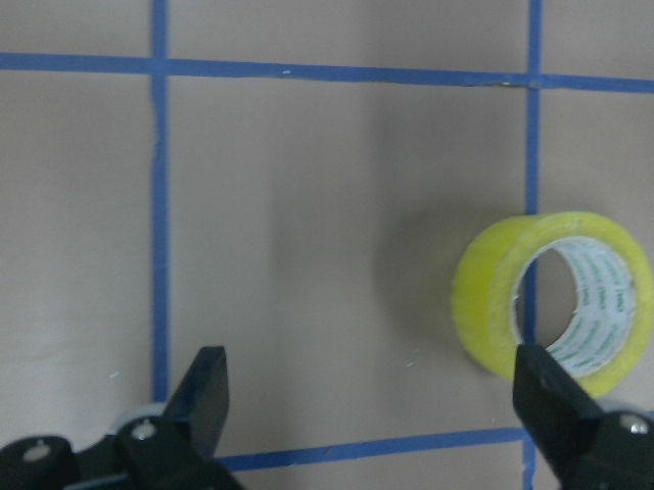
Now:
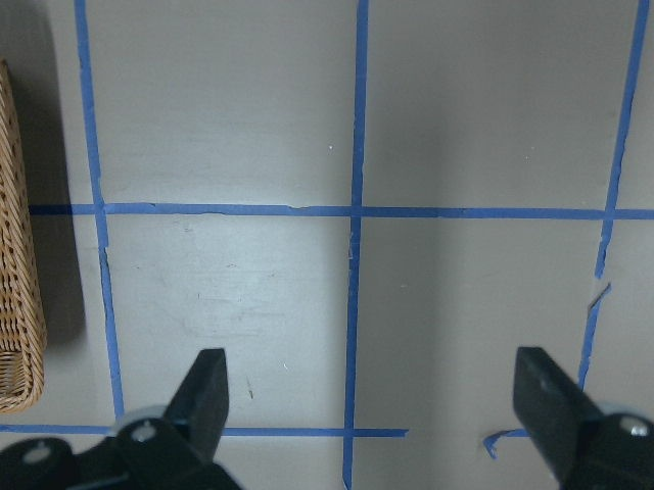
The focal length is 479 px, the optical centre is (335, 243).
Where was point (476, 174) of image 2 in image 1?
[343, 392]
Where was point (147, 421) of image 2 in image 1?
on the gripper
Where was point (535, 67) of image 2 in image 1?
[407, 244]
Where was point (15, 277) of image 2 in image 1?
out of view
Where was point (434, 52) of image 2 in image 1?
[267, 229]
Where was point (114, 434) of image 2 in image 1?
on the gripper
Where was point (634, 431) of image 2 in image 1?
on the gripper
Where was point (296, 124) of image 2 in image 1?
[60, 341]
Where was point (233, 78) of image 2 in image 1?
out of view
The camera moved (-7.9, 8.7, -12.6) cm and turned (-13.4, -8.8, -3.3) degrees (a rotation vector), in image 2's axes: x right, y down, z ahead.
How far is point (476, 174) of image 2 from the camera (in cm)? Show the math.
In image 1: (343, 392)
Lens distortion: small
With the camera's turn undone = (343, 392) rotated by (13.4, 8.8, 3.3) degrees = (410, 279)
Disparity in y = 279 - 174 = 105 px
Pixels from centre = 279 - 243 = 36 px
Depth = (focal length × move down - pixels from centre × move ahead) / disparity = (479 × 8.7 - 36 × (-12.6)) / 105 = (4167.3 - (-453.6)) / 105 = 4620.9 / 105 = 44.0 cm
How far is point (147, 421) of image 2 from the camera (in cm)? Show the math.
In image 1: it moves with the camera, so can't triangulate
Depth ≈ 10.3 cm
